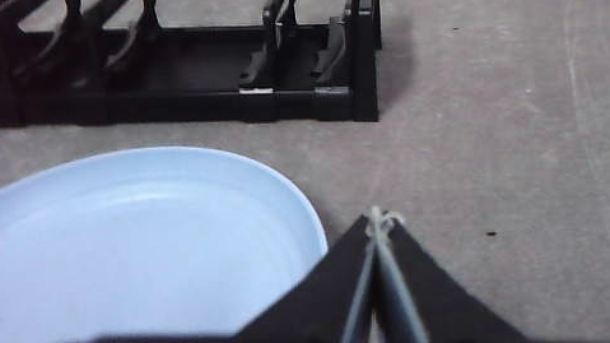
Would you say the plate near (172, 240) is left or right of the gripper?
left
Along the gripper's pointing direction, how far is the fingertip plane from the plate near (172, 240)? Use millimeters.
150
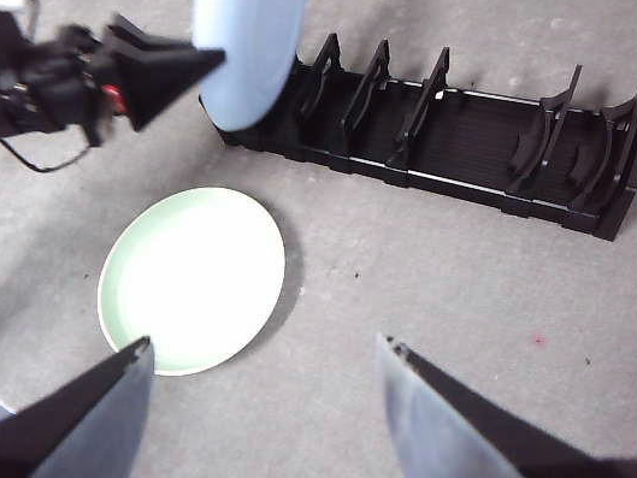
Would you say the plate near (192, 276) is left or right of the gripper?
left
Along the gripper's pointing direction, how far is the fingertip plane from the plate near (192, 276)? Use millimeters.
407
